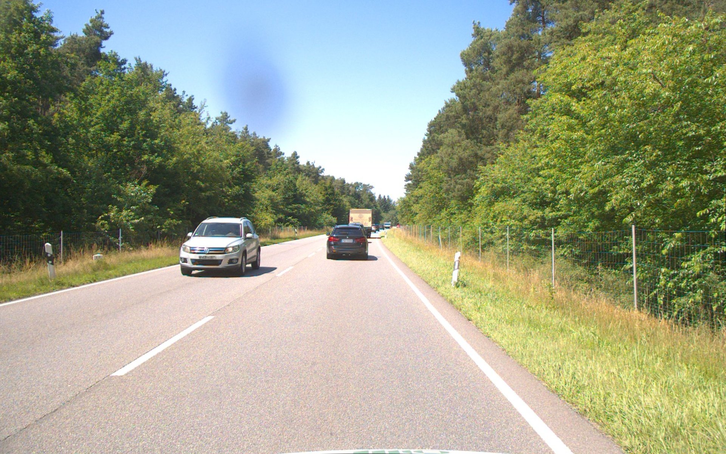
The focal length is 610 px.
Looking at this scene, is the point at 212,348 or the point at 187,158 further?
the point at 187,158

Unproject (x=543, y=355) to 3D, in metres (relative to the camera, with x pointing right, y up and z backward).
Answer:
(1.91, -1.38, -6.69)

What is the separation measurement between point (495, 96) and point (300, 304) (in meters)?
45.9

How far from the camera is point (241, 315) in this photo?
10.1 m

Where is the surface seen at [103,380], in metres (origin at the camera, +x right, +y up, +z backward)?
(-2.58, -1.45, -5.93)

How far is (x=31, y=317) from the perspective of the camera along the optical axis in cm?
992

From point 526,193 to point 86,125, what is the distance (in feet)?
80.1

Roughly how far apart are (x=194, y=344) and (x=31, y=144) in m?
23.8

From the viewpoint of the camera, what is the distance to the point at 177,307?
11.1 meters

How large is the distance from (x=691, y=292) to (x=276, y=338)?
9196mm

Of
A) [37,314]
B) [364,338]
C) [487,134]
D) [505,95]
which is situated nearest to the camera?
[364,338]

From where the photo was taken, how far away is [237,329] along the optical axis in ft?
29.1

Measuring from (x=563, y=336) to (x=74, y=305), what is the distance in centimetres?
854

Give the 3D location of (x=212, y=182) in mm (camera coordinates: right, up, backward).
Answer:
(-11385, 2824, -44462)

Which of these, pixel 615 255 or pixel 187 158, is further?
pixel 187 158

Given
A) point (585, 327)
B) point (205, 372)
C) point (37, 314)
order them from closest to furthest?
1. point (205, 372)
2. point (585, 327)
3. point (37, 314)

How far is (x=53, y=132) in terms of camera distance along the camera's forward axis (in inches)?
1120

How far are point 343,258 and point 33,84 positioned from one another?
16215mm

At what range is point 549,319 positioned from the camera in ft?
31.8

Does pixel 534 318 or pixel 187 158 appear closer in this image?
pixel 534 318

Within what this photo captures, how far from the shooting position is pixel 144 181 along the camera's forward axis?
3624cm

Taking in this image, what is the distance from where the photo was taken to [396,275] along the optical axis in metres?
18.4

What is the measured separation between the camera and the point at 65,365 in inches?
255
